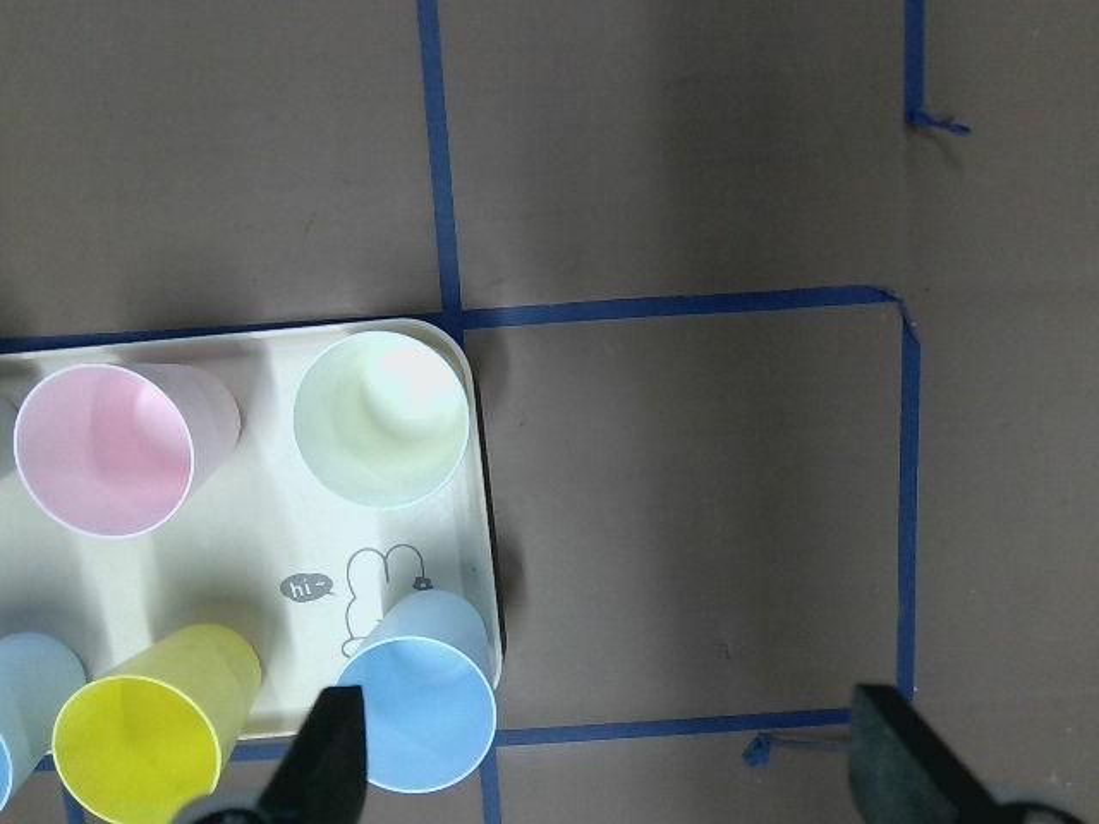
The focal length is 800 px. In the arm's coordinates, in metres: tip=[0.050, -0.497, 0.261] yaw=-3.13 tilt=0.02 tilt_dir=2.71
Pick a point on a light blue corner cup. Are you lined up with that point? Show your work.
Light blue corner cup: pixel (421, 670)
Spot straight below the gripper: (569, 459)
Offset right in the picture ≈ -0.084 m
Offset up in the picture ≈ -0.116 m
Picture right, in the arm's axes = (cos(yaw), sin(yaw)) = (cos(-3.13), sin(-3.13)) = (-1.000, -0.012)
Picture up, in the arm's axes = (-sin(yaw), cos(yaw)) = (0.012, -1.000)
Move = offset right · picture right + offset up · picture up = -0.084 · (-1.000, -0.012) + (-0.116) · (0.012, -1.000) = (0.083, 0.117) m
New position = tip + move = (0.050, -0.497) + (0.083, 0.117) = (0.133, -0.380) m
Distance to move = √(0.083² + 0.117²) = 0.143 m
Lined up (within 0.02 m)? 0.143 ≥ 0.02, so no
